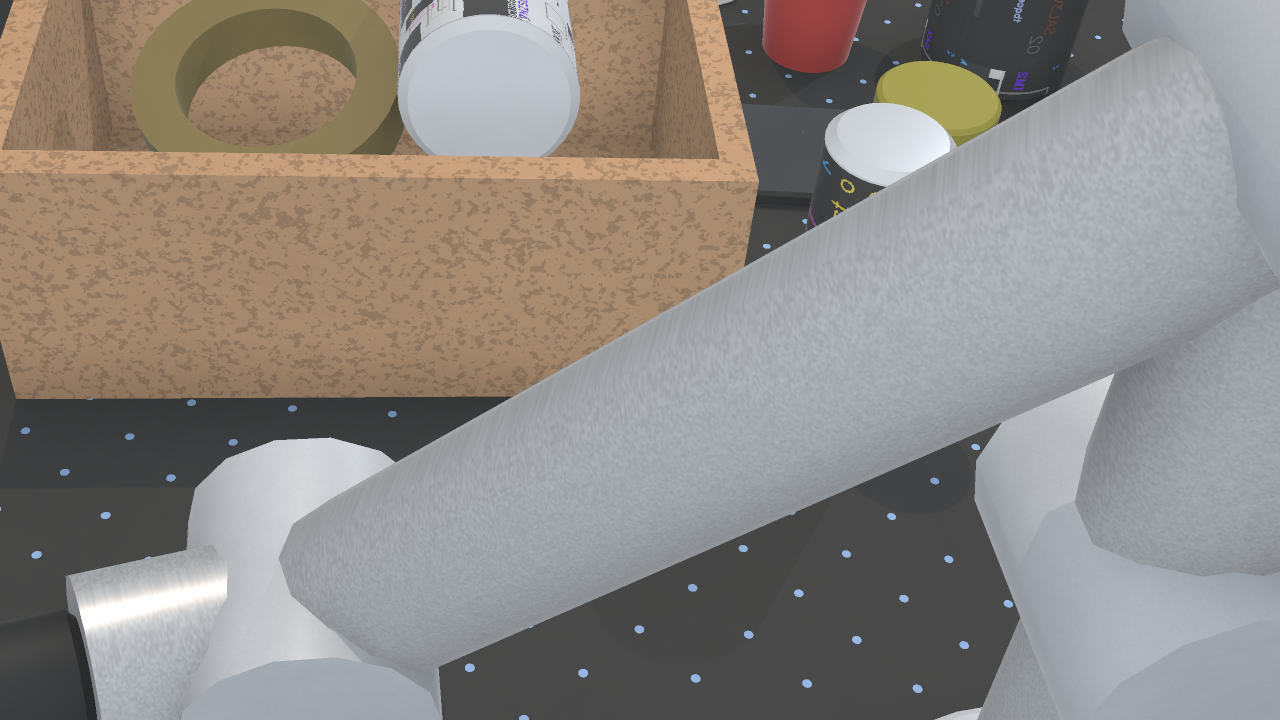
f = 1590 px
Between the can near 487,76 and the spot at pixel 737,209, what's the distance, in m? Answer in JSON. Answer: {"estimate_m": 0.113}
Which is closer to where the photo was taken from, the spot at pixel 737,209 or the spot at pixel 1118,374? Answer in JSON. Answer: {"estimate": "spot at pixel 1118,374"}
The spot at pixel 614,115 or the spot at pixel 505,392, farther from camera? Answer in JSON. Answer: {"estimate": "spot at pixel 614,115"}
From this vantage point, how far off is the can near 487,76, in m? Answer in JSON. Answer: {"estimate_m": 0.636}
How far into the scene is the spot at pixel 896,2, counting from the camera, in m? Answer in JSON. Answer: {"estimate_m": 0.952}
